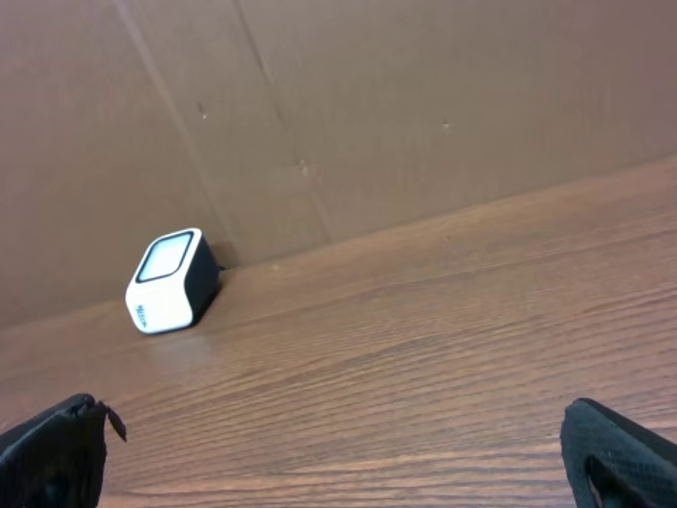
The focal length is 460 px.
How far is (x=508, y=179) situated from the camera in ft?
1.920

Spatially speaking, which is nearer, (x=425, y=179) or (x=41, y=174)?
(x=425, y=179)

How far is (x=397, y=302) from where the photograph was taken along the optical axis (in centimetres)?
47.1

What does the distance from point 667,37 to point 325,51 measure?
378 mm

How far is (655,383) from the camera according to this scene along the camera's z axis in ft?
0.943

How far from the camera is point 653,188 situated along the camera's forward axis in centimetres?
49.5

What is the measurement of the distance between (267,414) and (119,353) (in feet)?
0.969

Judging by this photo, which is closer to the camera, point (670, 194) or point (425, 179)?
point (670, 194)

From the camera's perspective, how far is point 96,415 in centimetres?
9.3

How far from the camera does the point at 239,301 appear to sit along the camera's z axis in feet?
1.980

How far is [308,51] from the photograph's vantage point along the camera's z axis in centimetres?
54.9

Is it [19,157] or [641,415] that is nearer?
[641,415]

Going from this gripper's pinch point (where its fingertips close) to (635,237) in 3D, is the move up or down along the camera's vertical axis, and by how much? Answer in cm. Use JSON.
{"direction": "up", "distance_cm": 5.0}

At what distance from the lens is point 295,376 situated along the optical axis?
42.2cm

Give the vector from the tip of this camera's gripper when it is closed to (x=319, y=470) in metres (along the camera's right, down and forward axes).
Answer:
(-0.014, 0.117, 0.224)

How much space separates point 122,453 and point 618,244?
1.623 ft

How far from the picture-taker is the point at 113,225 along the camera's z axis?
713 millimetres

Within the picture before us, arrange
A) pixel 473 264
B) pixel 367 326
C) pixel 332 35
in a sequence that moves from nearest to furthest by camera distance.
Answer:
1. pixel 367 326
2. pixel 473 264
3. pixel 332 35

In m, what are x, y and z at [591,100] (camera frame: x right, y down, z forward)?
(0.297, -0.179, 0.527)

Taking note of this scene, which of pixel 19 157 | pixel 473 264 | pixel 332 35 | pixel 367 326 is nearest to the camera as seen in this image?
pixel 367 326

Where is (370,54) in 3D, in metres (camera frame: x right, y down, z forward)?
(0.038, -0.237, 0.540)

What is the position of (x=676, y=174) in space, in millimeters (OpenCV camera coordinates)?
(381, -90, 505)

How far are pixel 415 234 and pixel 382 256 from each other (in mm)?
56

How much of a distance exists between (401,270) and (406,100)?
0.209 metres

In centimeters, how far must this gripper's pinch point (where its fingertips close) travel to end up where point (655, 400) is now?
27.2

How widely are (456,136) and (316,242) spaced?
0.796ft

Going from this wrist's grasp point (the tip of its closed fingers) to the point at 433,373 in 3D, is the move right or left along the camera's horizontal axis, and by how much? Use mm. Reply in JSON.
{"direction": "right", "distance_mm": 75}
